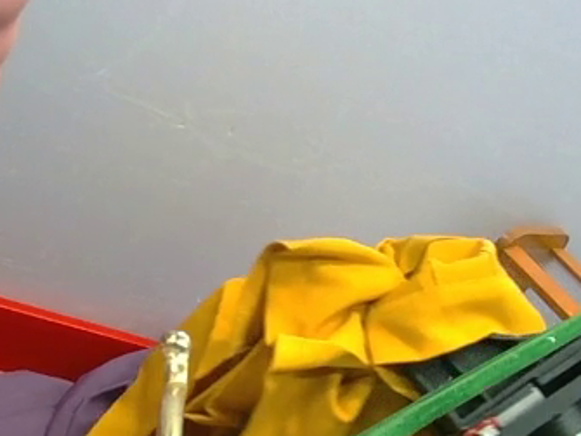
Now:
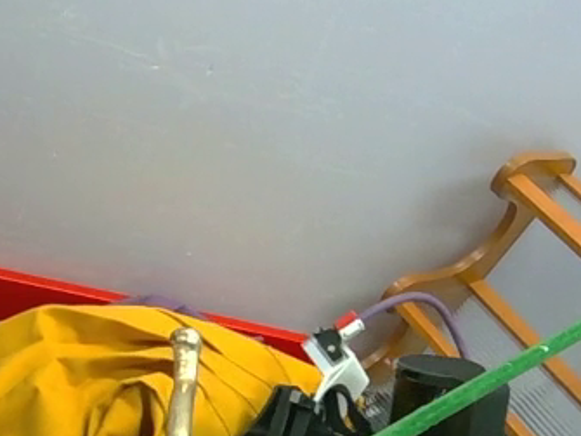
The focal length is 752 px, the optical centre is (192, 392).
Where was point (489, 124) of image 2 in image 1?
[490, 198]
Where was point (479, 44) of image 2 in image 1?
[483, 125]
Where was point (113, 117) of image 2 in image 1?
[138, 169]
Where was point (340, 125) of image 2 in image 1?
[350, 191]
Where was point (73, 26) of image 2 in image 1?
[108, 85]
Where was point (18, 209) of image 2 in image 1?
[41, 249]
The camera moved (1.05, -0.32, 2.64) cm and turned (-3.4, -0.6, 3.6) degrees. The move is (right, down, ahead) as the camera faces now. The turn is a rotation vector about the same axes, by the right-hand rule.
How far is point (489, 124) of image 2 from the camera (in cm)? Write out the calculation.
Match in image 1: (490, 198)
Lens distortion: small
Without the rotation = (490, 198) rotated by (3.4, 0.6, -3.6) degrees = (490, 130)
Shift in y = 130 − 124 = 6 px, too small to triangulate
Depth by eye ≈ 64.1 cm
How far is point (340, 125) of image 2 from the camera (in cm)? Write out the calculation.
Match in image 1: (350, 191)
Lens distortion: small
Without the rotation = (350, 191) rotated by (3.4, 0.6, -3.6) degrees = (347, 132)
Shift in x = 347 − 340 = 7 px, too small to triangulate
Depth by eye ≈ 61.7 cm
